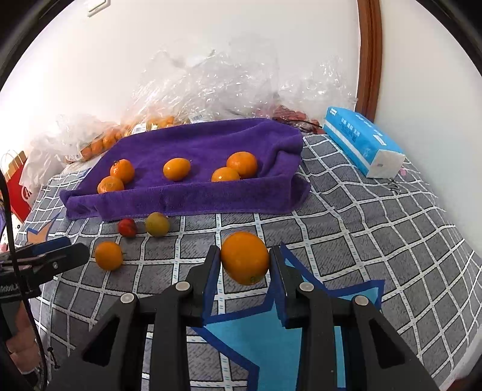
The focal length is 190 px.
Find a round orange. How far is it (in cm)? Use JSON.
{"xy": [244, 258], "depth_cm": 10.0}
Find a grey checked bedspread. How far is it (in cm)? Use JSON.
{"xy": [376, 229], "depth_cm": 17.3}
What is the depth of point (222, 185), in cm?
19.5
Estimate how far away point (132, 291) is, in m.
0.140
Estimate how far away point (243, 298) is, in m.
0.139
